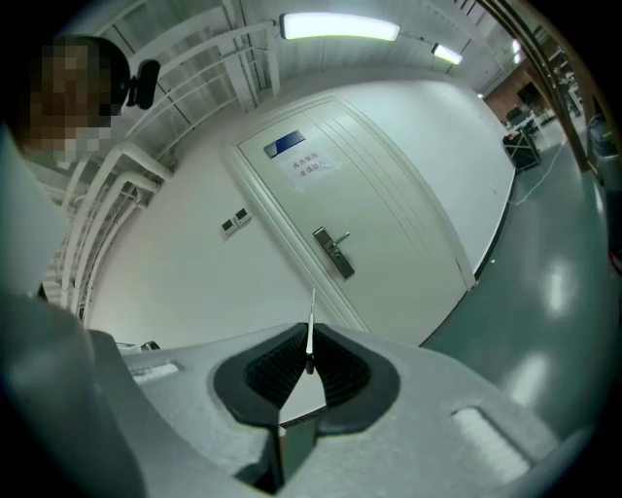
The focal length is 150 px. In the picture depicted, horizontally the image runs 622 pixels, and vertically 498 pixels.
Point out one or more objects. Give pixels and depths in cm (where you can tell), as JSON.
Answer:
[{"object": "key", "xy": [310, 330]}, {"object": "door lock", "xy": [335, 254], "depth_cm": 82.8}, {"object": "strip light", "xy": [340, 26]}]

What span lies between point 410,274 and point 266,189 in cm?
105.8

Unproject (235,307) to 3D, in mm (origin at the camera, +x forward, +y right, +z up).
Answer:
(783, -456, -345)

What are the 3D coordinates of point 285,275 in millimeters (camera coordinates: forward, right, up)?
(812, -154, -147)

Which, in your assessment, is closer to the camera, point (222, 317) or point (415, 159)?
point (222, 317)

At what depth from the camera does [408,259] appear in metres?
0.850

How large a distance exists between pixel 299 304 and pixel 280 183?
73.4cm

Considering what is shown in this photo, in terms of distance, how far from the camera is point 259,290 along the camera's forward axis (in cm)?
79.8

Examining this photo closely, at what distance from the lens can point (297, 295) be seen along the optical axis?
2.650ft

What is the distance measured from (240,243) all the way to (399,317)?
1.099m

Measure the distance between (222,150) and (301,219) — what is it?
0.805 meters

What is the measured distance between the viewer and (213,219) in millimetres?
812

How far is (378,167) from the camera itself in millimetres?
877

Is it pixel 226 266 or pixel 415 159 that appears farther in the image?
pixel 415 159

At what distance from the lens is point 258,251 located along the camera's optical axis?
0.813m

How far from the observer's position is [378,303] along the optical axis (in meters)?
0.829

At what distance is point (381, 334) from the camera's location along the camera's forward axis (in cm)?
81.9
